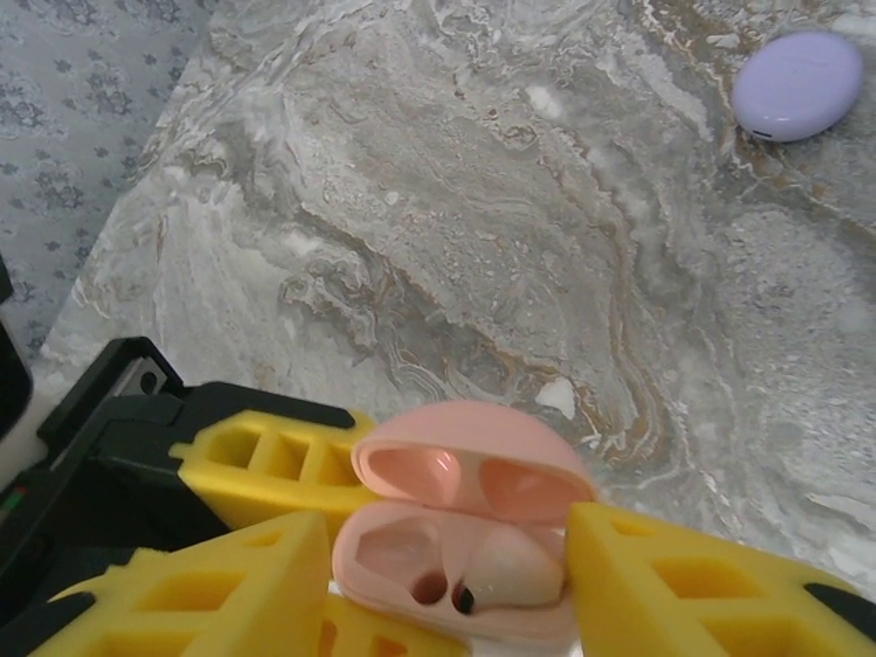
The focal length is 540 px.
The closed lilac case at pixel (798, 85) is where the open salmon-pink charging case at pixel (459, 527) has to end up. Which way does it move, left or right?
Right.
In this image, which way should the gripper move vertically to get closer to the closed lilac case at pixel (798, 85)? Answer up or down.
Up.
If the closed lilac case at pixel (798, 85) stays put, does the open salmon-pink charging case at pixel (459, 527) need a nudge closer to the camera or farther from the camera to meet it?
Farther.
